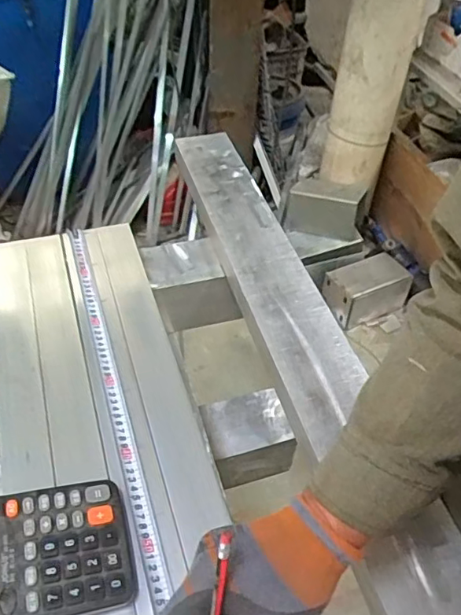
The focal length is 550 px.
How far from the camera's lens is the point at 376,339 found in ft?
5.70

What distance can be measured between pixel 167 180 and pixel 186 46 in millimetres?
428

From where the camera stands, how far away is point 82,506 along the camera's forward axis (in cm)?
47.7

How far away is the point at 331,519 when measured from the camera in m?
0.38

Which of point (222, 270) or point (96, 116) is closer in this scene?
point (222, 270)

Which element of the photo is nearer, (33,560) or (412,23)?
(33,560)

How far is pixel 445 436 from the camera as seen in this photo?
37.6 cm

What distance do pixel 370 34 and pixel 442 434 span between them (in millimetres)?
1488

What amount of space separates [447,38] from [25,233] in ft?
4.95

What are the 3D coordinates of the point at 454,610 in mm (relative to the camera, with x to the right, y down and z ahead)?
(191, 259, 455)

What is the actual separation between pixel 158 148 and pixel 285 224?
57.4 cm

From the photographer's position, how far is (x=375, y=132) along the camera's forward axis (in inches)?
68.74

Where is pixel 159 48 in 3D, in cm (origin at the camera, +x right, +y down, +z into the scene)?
(-24.7, -88.3, 194.3)

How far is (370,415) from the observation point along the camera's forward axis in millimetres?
399

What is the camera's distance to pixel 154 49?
1.92 metres

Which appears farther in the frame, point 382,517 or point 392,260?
point 392,260

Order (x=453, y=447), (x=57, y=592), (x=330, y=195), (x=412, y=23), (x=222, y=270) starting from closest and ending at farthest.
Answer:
(x=453, y=447) → (x=57, y=592) → (x=222, y=270) → (x=412, y=23) → (x=330, y=195)

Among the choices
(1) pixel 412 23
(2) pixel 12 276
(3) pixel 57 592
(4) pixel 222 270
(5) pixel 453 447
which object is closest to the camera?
(5) pixel 453 447

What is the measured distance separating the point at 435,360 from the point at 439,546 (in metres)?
0.22

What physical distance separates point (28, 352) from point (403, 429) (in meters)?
0.44

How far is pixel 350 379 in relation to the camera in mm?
636

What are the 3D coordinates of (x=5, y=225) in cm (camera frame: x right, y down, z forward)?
(-85.5, -30.9, 206.6)

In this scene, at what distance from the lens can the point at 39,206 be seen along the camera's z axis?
203.2cm
